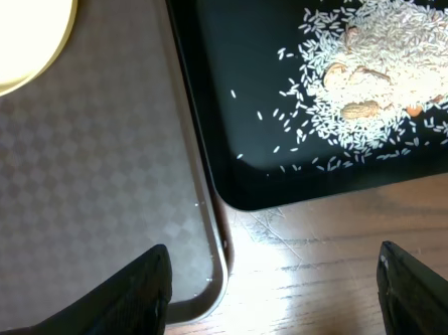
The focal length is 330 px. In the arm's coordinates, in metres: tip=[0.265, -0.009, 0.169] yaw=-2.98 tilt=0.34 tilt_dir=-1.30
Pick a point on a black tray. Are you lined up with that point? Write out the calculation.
Black tray: at (250, 124)
Spot straight below the gripper: (277, 174)
Gap right in the picture: about -0.023 m
Gap up in the picture: about 0.041 m
Picture right, in the arm's axes = (cos(yaw), sin(yaw)) = (cos(-2.98), sin(-2.98)) = (-0.987, -0.161)
Picture up, in the arm's axes = (-sin(yaw), cos(yaw)) = (0.161, -0.987)
Move = gap right * picture right + gap up * picture up = -0.023 * (-0.987, -0.161) + 0.041 * (0.161, -0.987) = (0.029, -0.037) m
Goal = tip + move = (0.265, -0.009) + (0.029, -0.037) = (0.294, -0.046) m
Distance to move = sqrt(0.029^2 + (-0.037)^2) = 0.047 m
Lined up (within 0.02 m)? 0.047 >= 0.02, so no
